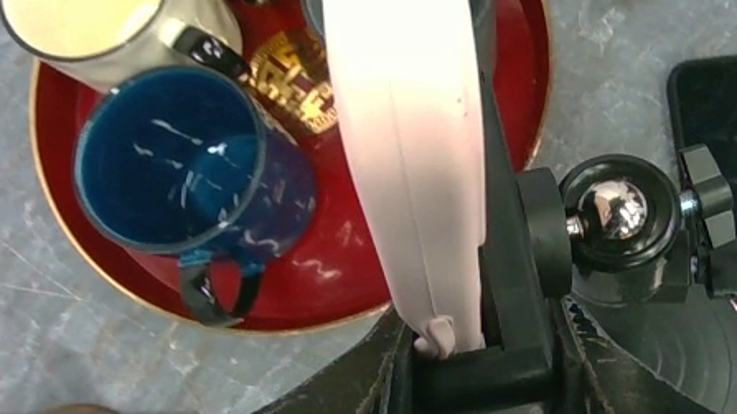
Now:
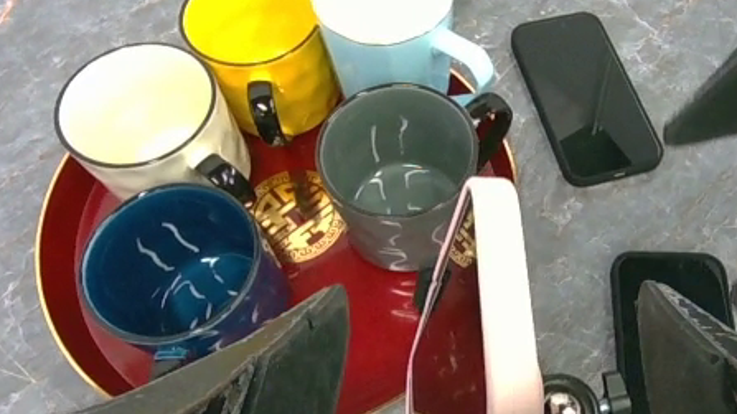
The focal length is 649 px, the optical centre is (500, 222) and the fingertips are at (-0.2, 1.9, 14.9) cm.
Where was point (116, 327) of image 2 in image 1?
[128, 239]
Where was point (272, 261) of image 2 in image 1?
[283, 138]
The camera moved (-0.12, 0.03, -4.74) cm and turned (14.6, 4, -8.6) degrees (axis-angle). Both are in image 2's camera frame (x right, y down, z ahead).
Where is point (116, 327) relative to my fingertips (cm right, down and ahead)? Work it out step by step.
In image 1: (128, 239)
Lens distortion: small
Without the rotation = (128, 239) rotated by (-14.6, -4, 8.6) degrees = (42, 348)
Shift in x = 42 - 116 = -74 px
Pixels from centre = 42 - 500 = -458 px
Depth = (focal length * move right - pixels from centre * move ahead) / shift = (649 * (-0.12) - (-458) * (-4.74)) / (-74) = (-77.88 - 2170.92) / (-74) = -2248.8 / (-74) = 30.4 cm
Right of the camera ~ -18.3 cm
Down from the camera ~ 5.0 cm
Offset = (right, down, depth) - fingertips = (-18.3, 5.0, 30.4) - (-0.2, 1.9, 14.9) = (-18.1, 3.1, 15.5) cm
Between the fingers? no
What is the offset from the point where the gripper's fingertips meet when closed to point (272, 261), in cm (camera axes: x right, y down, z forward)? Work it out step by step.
In image 1: (283, 138)
Lens distortion: small
Without the rotation = (283, 138) rotated by (-14.6, -4, 8.6) degrees = (236, 268)
Shift in x = 236 - 272 = -36 px
Pixels from centre = 236 - 500 = -264 px
Depth = (focal length * move right - pixels from centre * move ahead) / shift = (649 * (-0.12) - (-264) * (-4.74)) / (-36) = (-77.88 - 1251.36) / (-36) = -1329.24 / (-36) = 36.9 cm
Right of the camera = (x - centre x) * depth / focal length = (272 - 500) * 36.9 / 649 = -13.0 cm
Down from the camera = (y - centre y) * depth / focal length = (261 - 222) * 36.9 / 649 = 2.2 cm
Offset = (right, down, depth) - fingertips = (-13.0, 2.2, 36.9) - (-0.2, 1.9, 14.9) = (-12.8, 0.3, 22.0) cm
Between the fingers? no
